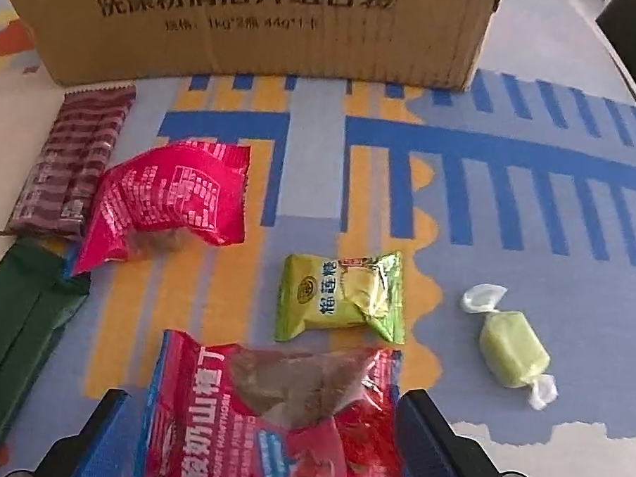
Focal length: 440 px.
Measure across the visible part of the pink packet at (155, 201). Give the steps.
True size ≈ 5.8 cm
Opposite edges: (91, 214), (246, 185)
Size in pixels = √((246 − 91)² + (214 − 185)²) = 158 px
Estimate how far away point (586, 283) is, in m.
0.144
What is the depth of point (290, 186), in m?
0.176
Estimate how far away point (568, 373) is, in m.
0.131
